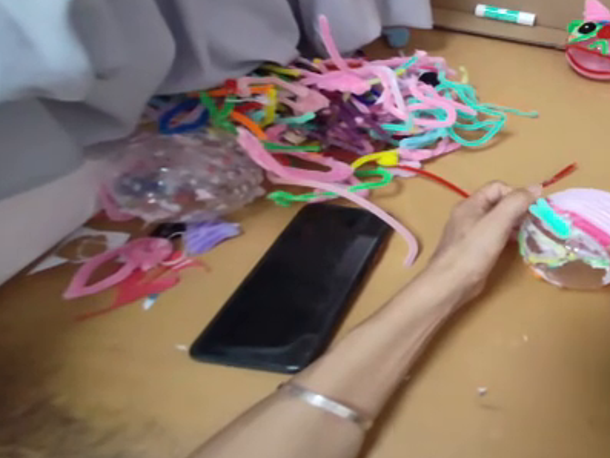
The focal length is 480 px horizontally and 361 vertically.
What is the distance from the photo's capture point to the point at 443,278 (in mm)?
324

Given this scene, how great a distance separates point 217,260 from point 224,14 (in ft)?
0.844

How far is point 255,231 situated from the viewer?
477 mm

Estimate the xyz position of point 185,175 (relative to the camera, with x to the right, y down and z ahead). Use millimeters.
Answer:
(-82, -56, 444)

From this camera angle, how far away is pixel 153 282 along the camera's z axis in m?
0.470

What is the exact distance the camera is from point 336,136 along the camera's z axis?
1.598 feet

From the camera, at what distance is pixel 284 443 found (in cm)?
30.1

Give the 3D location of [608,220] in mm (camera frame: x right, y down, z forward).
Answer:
(199, 0, 298)

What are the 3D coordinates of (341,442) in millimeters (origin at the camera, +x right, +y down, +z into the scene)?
(24, 152, 311)

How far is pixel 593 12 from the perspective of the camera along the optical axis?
0.512 m

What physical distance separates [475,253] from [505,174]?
19.6cm

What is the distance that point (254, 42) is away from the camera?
18.24 inches

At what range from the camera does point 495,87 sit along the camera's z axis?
58.7cm

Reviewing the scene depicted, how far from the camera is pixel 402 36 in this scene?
0.686 metres
